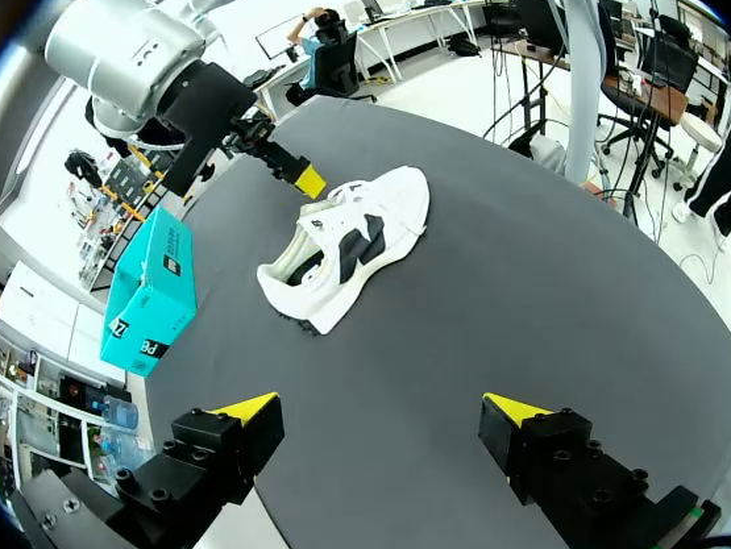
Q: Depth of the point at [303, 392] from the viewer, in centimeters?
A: 34.6
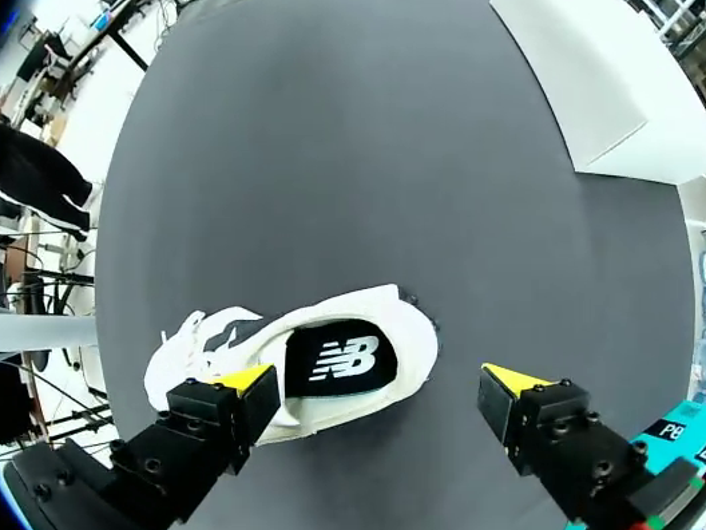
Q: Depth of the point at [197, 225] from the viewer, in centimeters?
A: 28.0
